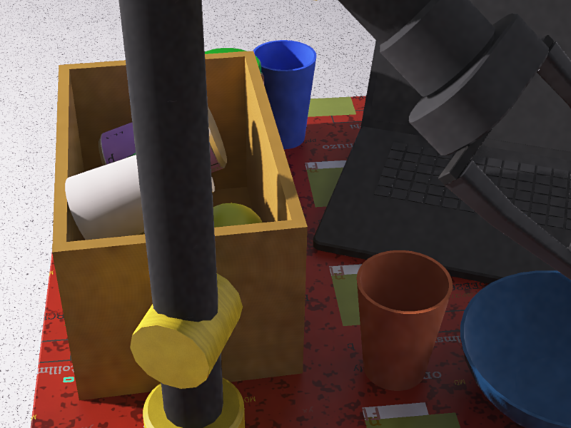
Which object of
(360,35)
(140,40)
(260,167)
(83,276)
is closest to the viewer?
(140,40)

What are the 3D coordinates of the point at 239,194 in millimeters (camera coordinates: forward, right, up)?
(1070, -52, 22)

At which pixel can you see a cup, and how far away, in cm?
(397, 332), 78.7 cm

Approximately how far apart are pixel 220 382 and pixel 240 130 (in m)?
0.36

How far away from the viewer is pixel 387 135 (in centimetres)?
115.4

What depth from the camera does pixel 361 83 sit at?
261.9 centimetres

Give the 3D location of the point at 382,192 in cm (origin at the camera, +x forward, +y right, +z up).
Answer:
(105.9, 10.8, 2.4)

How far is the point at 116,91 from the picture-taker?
97.9 centimetres

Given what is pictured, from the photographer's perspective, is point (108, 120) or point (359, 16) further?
point (108, 120)

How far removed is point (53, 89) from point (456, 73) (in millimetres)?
2208

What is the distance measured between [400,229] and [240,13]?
206.8 cm

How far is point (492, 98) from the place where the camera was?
49.8 cm

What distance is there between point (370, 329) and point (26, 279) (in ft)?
4.30

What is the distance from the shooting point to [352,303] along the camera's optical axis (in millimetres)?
934

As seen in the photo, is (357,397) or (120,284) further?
(357,397)

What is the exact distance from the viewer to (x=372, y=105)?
3.822ft

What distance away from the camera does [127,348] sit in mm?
803

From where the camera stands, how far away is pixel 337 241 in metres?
0.99
